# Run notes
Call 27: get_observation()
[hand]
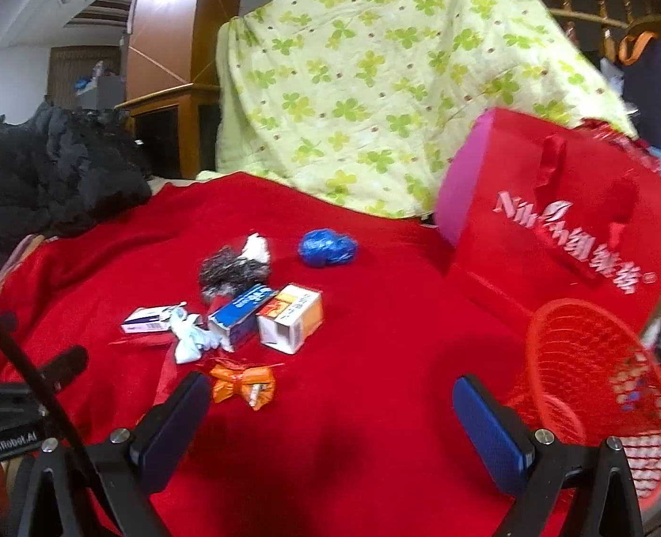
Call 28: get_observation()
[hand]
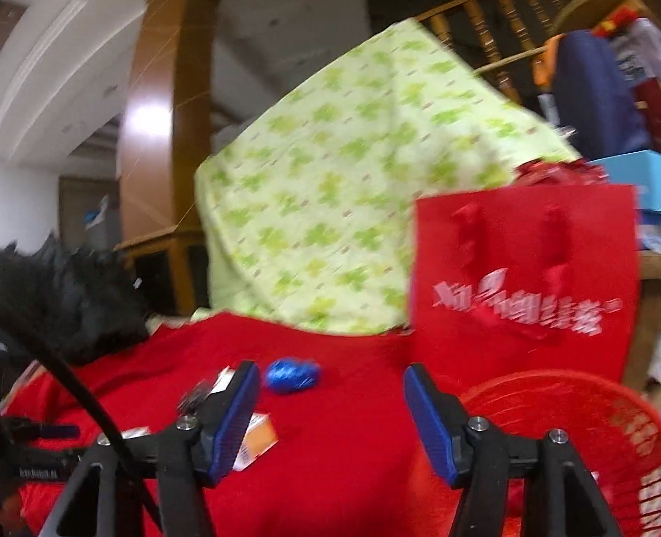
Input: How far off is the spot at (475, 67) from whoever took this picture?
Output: roughly 41.3 inches
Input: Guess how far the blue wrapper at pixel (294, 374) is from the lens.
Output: roughly 19.9 inches
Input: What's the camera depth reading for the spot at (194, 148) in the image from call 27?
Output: roughly 38.9 inches
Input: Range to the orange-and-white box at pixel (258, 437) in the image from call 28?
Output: roughly 13.2 inches
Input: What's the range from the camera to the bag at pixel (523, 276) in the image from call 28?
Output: roughly 12.0 inches
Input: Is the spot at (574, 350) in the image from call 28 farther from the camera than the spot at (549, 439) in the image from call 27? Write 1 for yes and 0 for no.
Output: 1
